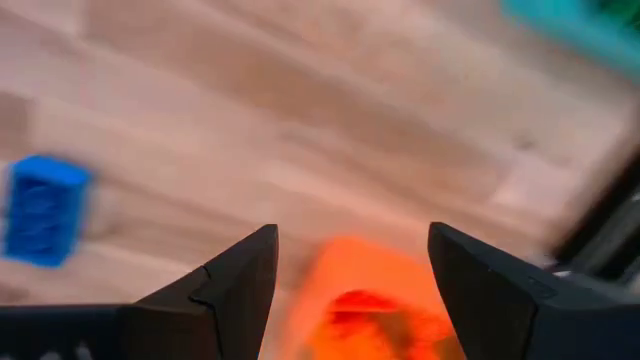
Question: Distance of the spot at 365,213 from the lens? In cm, please.
Answer: around 24.1 cm

Question: Estimate depth: the spot at 79,128. In cm, please.
Answer: around 19.4 cm

Question: How much distance separates the camera from the spot at 565,77? In cm, please.
Answer: around 21.5 cm

Question: Is the spot at 500,324 nearer the camera than the spot at 15,122 is? (Y/N)
Answer: Y

Question: Where along the depth axis is the spot at 64,16, counting from the camera? In cm, please.
Answer: around 17.0 cm

Question: Between the spot at 15,122 and the spot at 64,16, what's the distance? In cm, please.
Answer: around 7.1 cm

Question: How much distance lies between the spot at 251,160 and the spot at 500,324, point to point? In cm, please.
Answer: around 17.5 cm

Question: Using depth, how far is the spot at 79,128 from the spot at 365,213? In cm, please.
Answer: around 19.3 cm

